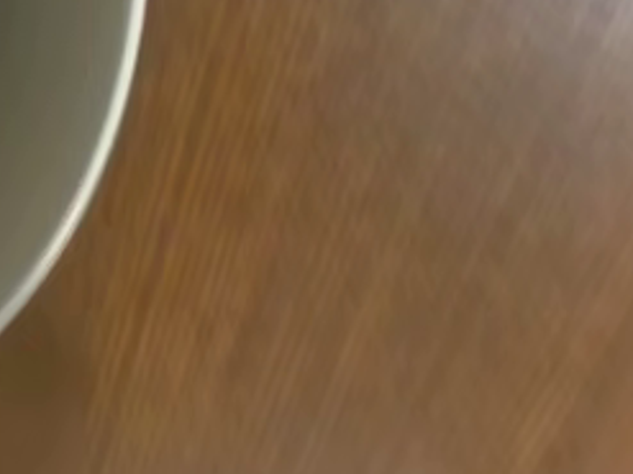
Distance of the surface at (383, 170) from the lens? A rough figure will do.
about 8in

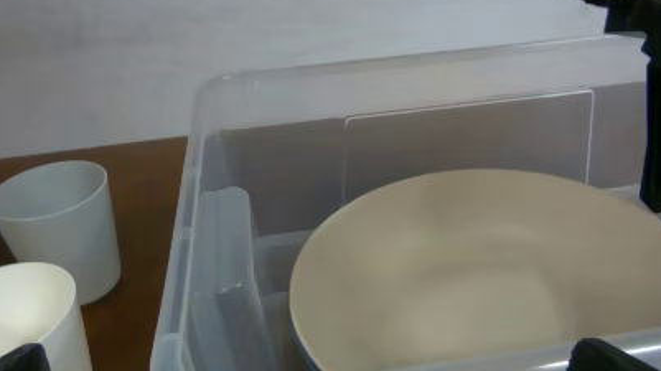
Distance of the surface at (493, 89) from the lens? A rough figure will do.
about 15in

